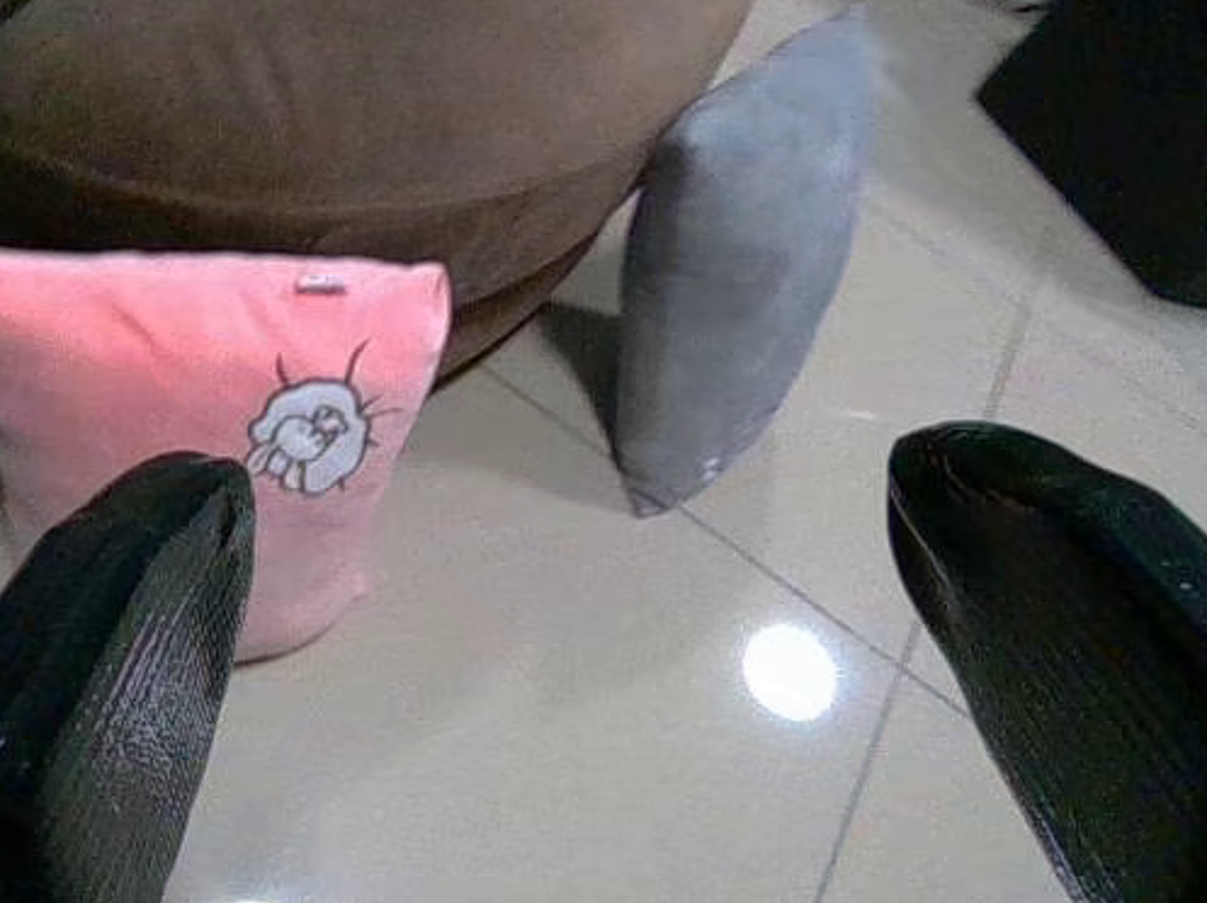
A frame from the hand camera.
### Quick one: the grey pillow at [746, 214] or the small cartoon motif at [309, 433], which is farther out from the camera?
grey pillow

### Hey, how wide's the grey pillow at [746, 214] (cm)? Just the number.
17

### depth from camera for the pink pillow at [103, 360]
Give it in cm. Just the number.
49

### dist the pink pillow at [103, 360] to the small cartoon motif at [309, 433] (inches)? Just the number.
4

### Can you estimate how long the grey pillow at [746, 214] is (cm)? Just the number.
40

